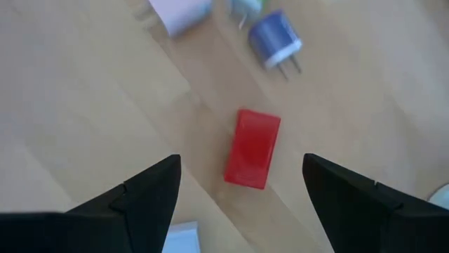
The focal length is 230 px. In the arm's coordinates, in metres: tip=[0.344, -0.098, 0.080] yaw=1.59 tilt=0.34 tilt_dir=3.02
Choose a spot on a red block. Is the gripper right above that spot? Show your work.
Red block: pixel (251, 147)
Where the gripper would land: (231, 145)
Gap right in the picture ≈ 0.017 m
Gap up in the picture ≈ -0.002 m
Picture right, in the arm's axes = (cos(yaw), sin(yaw)) = (cos(1.59), sin(1.59)) = (-0.019, 1.000)
Picture up, in the arm's axes = (-sin(yaw), cos(yaw)) = (-1.000, -0.019)
Move = gap right × picture right + gap up × picture up = 0.017 × (-0.019, 1.000) + (-0.002) × (-1.000, -0.019) = (0.002, 0.017) m
Goal = tip + move = (0.344, -0.098) + (0.002, 0.017) = (0.346, -0.081) m
Length of the move = √(0.002² + 0.017²) = 0.017 m
Lined up (within 0.02 m)? 0.017 < 0.02, so yes
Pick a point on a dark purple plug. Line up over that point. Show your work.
Dark purple plug: pixel (275, 36)
Where the gripper would land: (231, 145)
Gap right in the picture ≈ 0.032 m
Gap up in the picture ≈ 0.084 m
Picture right, in the arm's axes = (cos(yaw), sin(yaw)) = (cos(1.59), sin(1.59)) = (-0.019, 1.000)
Picture up, in the arm's axes = (-sin(yaw), cos(yaw)) = (-1.000, -0.019)
Move = gap right × picture right + gap up × picture up = 0.032 × (-0.019, 1.000) + 0.084 × (-1.000, -0.019) = (-0.085, 0.030) m
Goal = tip + move = (0.344, -0.098) + (-0.085, 0.030) = (0.259, -0.068) m
Length of the move = √((-0.085)² + 0.030²) = 0.090 m
Lined up before moving (within 0.02 m)? 0.090 ≥ 0.02, so no
